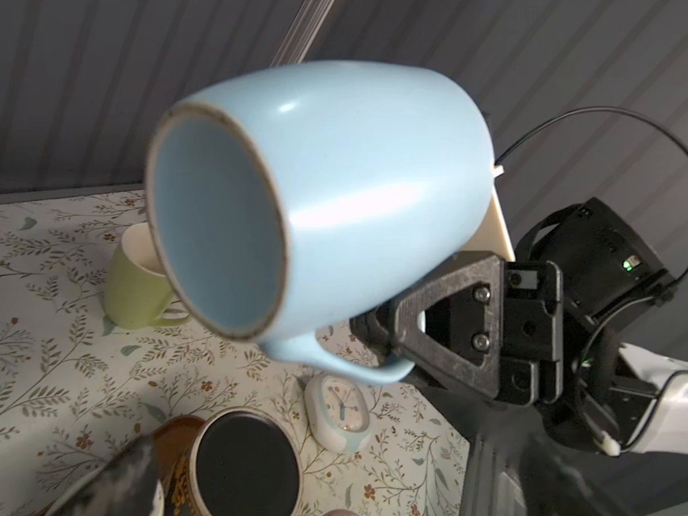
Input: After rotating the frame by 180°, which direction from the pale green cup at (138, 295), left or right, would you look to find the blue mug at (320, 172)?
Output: left
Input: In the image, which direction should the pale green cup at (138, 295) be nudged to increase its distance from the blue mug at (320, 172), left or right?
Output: left
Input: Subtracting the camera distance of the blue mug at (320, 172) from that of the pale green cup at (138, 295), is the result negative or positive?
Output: positive
